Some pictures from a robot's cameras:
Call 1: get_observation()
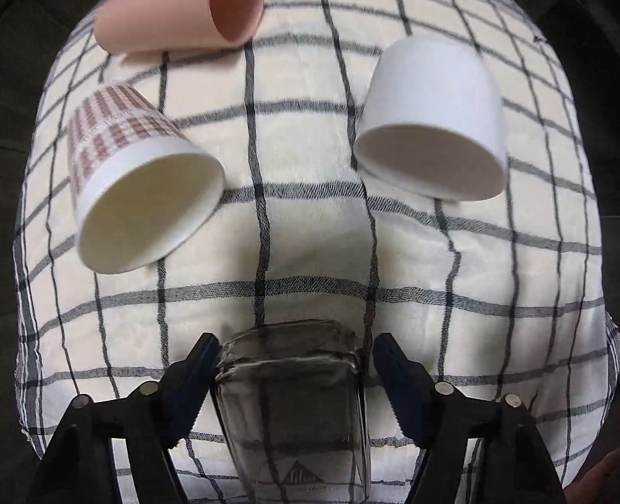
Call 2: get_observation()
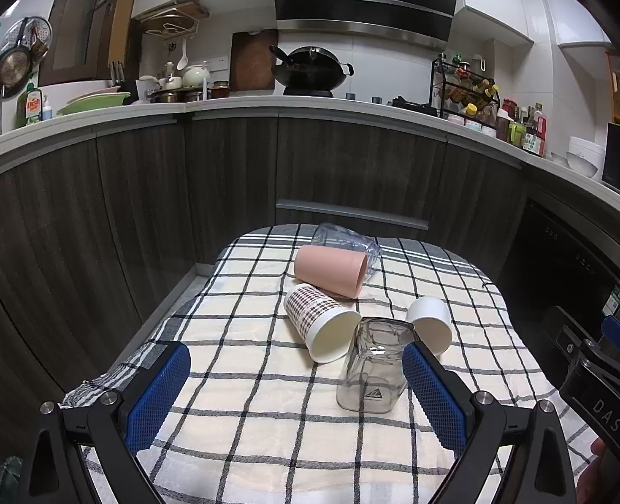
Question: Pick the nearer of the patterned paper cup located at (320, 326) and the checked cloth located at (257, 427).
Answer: checked cloth

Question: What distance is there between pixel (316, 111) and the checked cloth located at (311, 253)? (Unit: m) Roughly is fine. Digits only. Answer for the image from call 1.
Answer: 0.08

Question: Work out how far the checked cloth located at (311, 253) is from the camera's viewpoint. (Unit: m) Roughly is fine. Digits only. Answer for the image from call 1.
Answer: 0.13

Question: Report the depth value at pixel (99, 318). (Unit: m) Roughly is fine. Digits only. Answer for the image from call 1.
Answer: 0.13

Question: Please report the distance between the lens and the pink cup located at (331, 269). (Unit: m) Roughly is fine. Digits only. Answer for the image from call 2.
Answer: 0.38

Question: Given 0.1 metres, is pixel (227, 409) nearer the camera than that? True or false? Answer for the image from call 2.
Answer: false

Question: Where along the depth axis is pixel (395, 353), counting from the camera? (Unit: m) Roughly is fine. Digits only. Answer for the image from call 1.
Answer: 0.09

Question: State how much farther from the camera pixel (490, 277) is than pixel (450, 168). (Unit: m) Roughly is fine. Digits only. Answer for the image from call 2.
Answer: 0.15

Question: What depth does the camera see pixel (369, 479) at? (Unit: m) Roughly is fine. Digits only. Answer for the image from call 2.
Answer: 0.16

